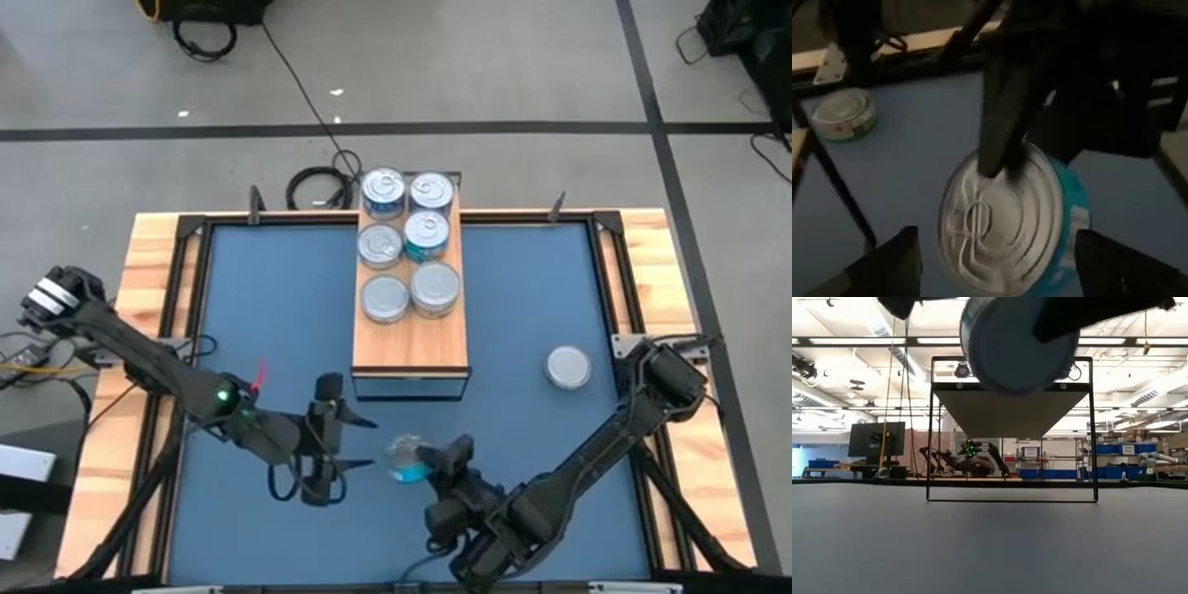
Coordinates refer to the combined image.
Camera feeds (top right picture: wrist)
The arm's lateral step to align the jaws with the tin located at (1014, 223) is 1.0 cm to the right.
